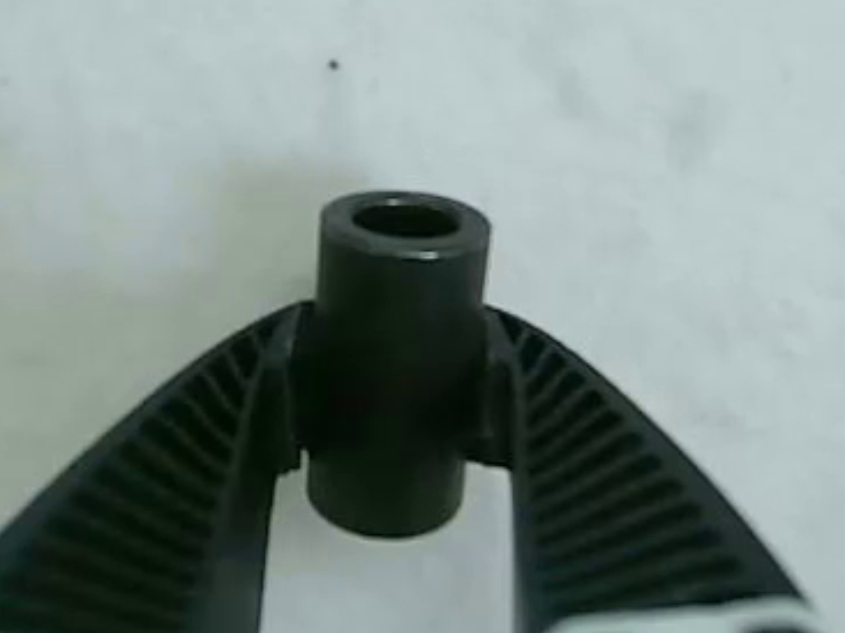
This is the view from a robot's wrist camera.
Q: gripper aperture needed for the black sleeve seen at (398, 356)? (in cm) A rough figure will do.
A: Something like 2 centimeters.
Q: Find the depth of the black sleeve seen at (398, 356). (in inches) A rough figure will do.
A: I'd say 4 inches.
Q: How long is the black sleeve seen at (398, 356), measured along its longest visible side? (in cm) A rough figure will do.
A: I'd say 4 centimeters.
